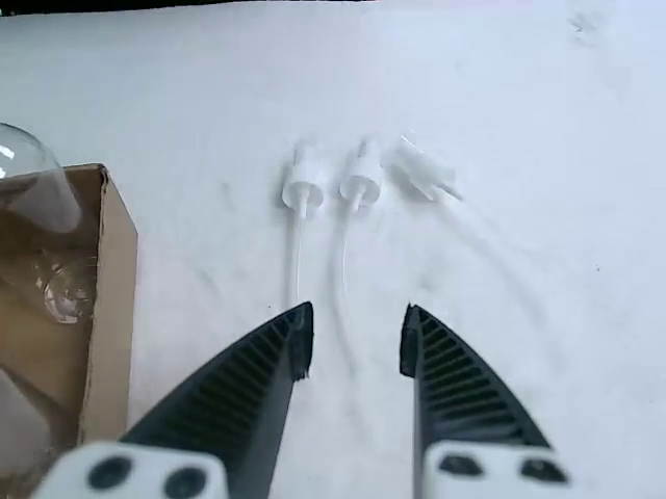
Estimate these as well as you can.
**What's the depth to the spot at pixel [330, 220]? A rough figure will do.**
28 centimetres

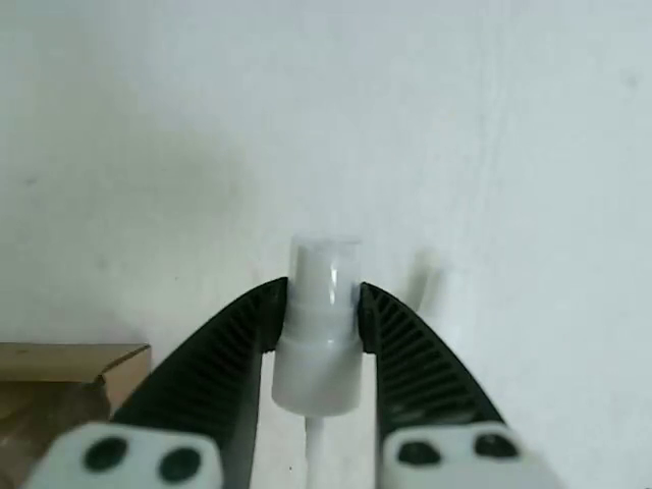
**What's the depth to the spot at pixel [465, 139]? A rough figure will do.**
22 centimetres

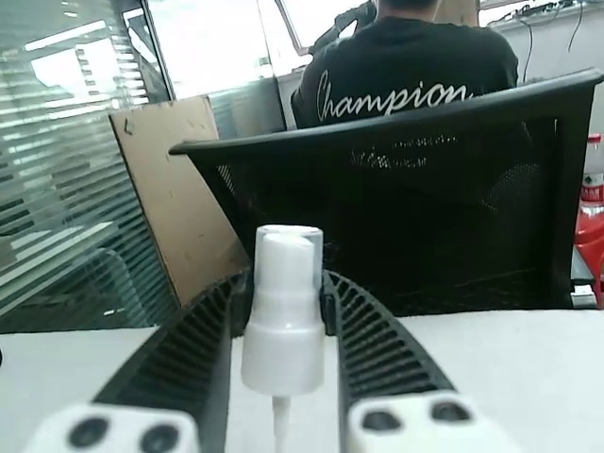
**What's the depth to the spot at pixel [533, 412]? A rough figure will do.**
31 centimetres

